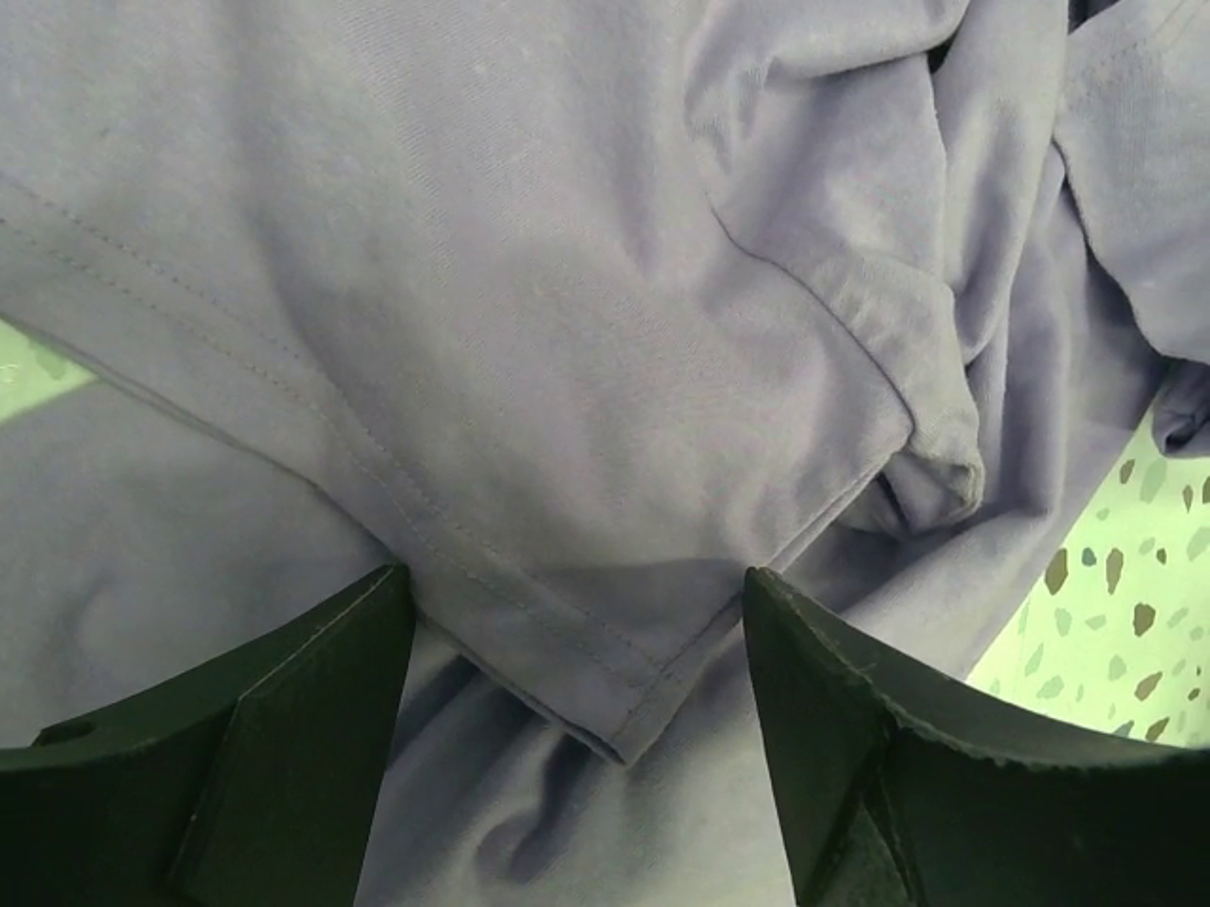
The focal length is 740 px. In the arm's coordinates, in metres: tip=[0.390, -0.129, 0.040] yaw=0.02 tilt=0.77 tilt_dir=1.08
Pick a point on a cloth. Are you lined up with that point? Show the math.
Cloth: at (611, 301)
Where the gripper would land if lowered vertically: (568, 574)
Gap right in the image ≈ 0.015 m
Gap up in the image ≈ 0.056 m
Image right, in the arm's axes = (cos(yaw), sin(yaw)) = (cos(0.02), sin(0.02)) = (1.000, 0.020)
Image up, in the arm's axes = (-sin(yaw), cos(yaw)) = (-0.020, 1.000)
Move = gap right × image right + gap up × image up = 0.015 × (1.000, 0.020) + 0.056 × (-0.020, 1.000) = (0.014, 0.056) m
Goal = tip + move = (0.390, -0.129) + (0.014, 0.056) = (0.404, -0.073) m
Length of the move = √(0.014² + 0.056²) = 0.058 m
Lined up (within 0.02 m)? 0.058 ≥ 0.02, so no
